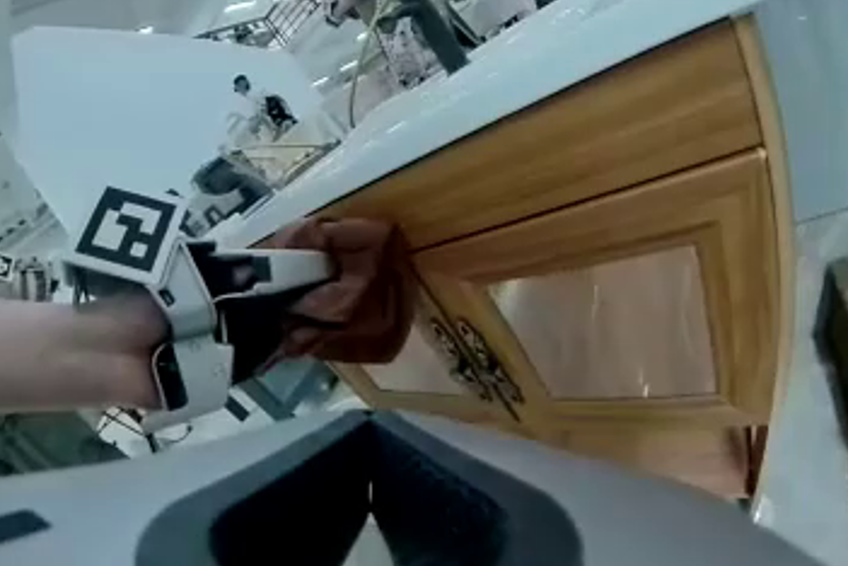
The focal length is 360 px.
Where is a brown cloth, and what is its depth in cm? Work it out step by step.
Location: (358, 318)
Edges: (339, 221), (346, 361)
Size in pixels = √((346 − 339)² + (361 − 221)²) = 140 px
Physical size ≈ 12.0 cm
Depth = focal length × physical size / size in pixels = 360 × 12.0 / 140 = 30.9 cm
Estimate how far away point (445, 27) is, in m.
0.499
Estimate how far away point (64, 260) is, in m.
0.180
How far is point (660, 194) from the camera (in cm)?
18.6
